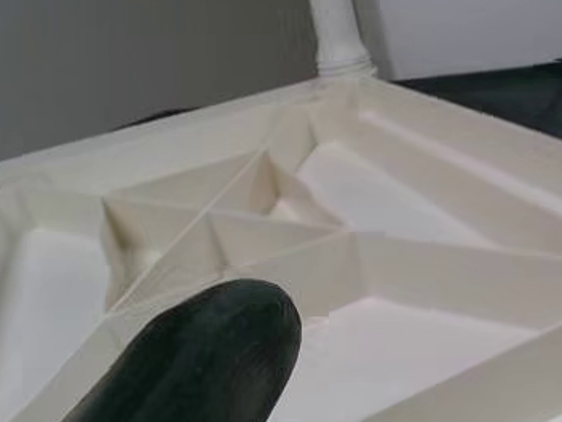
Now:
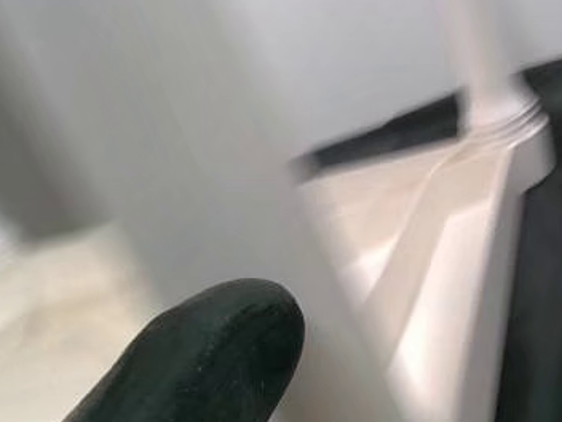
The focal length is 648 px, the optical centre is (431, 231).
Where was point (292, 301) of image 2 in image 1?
on the gripper
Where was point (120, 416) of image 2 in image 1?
on the gripper
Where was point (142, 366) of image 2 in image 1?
on the gripper
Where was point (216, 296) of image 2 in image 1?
on the gripper
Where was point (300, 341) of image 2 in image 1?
on the gripper
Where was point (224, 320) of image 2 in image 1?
on the gripper
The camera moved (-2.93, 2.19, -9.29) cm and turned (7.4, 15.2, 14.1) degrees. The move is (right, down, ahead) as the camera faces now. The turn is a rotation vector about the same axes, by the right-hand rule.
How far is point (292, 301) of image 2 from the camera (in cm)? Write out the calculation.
In image 1: it moves with the camera, so can't triangulate
Depth ≈ 9.9 cm
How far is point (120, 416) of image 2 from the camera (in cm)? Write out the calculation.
In image 1: it moves with the camera, so can't triangulate
Depth ≈ 6.3 cm
